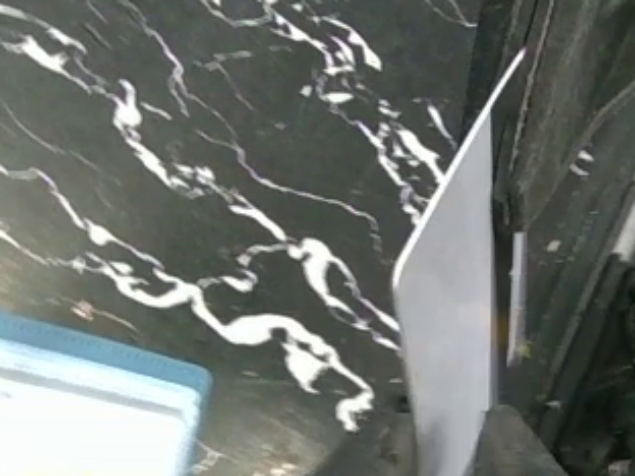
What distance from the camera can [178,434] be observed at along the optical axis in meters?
0.333

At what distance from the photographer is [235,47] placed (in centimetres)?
42.5

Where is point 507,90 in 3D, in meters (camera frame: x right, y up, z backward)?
(0.030, 0.023, -0.139)

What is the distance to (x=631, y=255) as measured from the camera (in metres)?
0.481

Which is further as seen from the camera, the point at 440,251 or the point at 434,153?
the point at 434,153

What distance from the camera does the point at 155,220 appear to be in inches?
14.88

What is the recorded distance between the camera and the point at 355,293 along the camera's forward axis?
0.402 meters

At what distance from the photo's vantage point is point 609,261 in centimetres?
47.3

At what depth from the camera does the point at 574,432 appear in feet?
1.363

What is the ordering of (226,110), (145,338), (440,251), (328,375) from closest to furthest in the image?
(440,251) → (145,338) → (328,375) → (226,110)

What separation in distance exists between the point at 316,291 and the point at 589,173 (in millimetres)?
194

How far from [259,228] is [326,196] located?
39 millimetres

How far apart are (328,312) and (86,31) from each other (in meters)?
0.156

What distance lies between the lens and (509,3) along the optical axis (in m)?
0.139

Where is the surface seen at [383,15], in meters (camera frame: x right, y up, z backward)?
(0.036, 0.116, -0.471)

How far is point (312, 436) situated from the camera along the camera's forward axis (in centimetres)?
36.9

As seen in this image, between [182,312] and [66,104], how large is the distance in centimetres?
9.6

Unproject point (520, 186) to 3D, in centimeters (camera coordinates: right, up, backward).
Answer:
(3.3, 0.8, -14.0)

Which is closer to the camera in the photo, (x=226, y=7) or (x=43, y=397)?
(x=43, y=397)

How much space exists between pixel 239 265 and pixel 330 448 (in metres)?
0.087

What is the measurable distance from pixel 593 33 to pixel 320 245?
26.8 cm

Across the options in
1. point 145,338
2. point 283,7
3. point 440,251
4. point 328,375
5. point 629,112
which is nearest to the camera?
point 440,251
